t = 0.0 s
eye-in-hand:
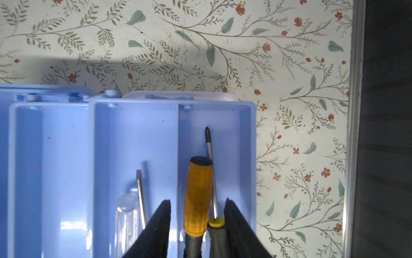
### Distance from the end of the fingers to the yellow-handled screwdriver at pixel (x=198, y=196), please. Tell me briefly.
I estimate 0.5 inches.

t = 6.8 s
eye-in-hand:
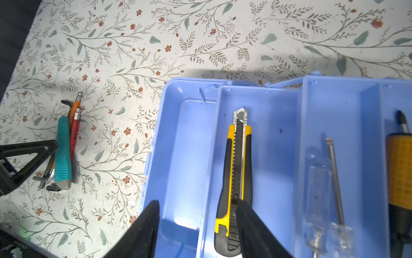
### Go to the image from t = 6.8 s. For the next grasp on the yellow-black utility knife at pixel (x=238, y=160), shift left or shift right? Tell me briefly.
Confirmed: right.

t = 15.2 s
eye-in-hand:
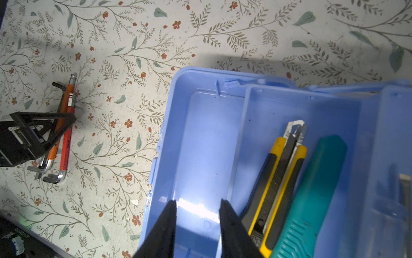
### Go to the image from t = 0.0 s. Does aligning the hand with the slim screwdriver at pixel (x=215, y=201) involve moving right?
yes

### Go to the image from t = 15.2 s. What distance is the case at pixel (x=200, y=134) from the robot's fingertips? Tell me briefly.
About 6.2 inches.

